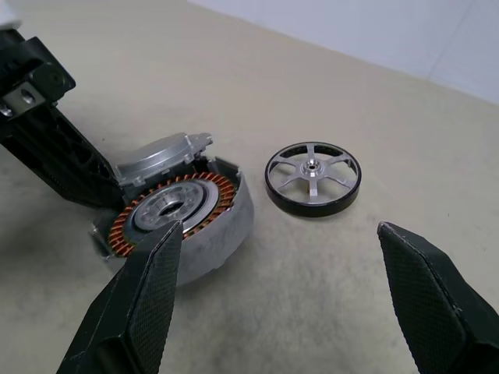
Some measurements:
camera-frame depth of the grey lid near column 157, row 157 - 19 cm
